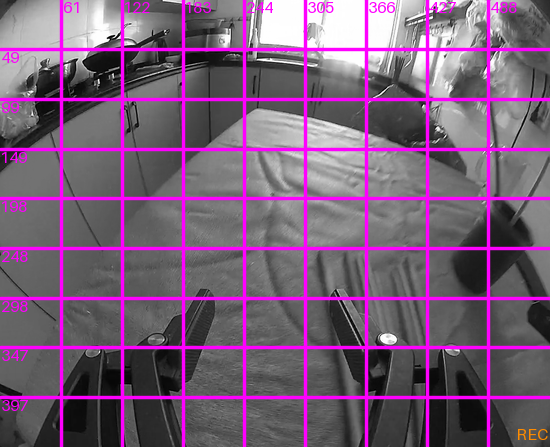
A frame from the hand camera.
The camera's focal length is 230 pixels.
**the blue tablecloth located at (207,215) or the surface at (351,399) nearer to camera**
The surface at (351,399).

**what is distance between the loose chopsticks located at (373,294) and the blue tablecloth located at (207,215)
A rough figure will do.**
18 centimeters.

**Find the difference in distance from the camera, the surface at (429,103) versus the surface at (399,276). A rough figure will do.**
85 centimeters.

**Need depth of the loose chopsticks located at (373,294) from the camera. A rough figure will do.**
19 centimeters.

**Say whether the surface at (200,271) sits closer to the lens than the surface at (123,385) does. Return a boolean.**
False

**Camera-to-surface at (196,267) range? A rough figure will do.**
19 centimeters.

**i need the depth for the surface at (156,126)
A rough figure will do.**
99 centimeters.

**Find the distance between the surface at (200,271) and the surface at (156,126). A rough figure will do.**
110 centimeters.

